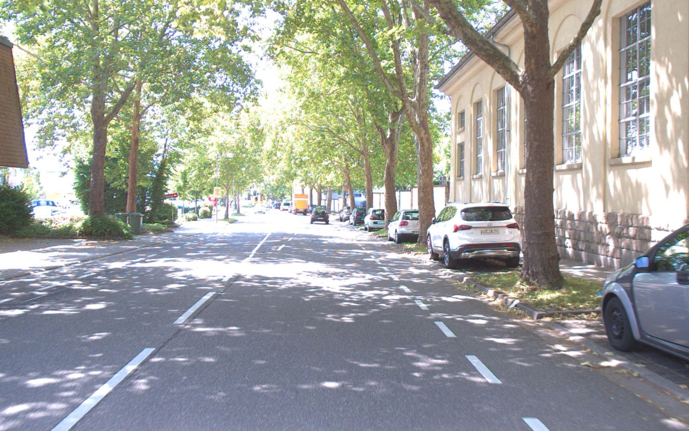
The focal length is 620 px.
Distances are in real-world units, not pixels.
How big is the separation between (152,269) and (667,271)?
1187 centimetres

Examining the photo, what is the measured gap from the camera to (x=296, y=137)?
4886 centimetres

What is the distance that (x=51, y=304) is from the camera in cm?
964

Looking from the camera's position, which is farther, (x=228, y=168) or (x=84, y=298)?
(x=228, y=168)

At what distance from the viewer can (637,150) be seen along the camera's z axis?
1424 centimetres

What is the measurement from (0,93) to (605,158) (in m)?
24.2

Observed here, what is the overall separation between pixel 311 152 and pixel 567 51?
151 feet

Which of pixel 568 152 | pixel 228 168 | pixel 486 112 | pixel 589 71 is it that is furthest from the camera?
pixel 228 168

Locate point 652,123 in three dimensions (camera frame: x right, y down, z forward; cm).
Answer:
(656, -187, 1315)

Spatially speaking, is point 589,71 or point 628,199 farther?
point 589,71

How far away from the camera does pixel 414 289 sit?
11960 millimetres

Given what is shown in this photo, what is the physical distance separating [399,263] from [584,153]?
5.73m

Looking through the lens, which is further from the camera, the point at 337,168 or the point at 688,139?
the point at 337,168

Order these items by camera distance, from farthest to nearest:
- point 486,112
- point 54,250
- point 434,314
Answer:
point 486,112, point 54,250, point 434,314

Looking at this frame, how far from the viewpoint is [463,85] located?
101 feet

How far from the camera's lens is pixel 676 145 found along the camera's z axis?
12.2m

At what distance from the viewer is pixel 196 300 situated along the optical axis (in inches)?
394

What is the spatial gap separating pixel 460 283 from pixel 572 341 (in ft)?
17.8

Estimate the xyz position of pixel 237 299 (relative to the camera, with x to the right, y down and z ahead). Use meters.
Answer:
(-1.75, 1.31, 10.11)

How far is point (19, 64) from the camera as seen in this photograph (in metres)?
28.6

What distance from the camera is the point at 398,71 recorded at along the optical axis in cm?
2070

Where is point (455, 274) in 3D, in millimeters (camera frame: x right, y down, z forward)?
(2608, 1323, 14553)

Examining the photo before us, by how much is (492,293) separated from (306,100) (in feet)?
105
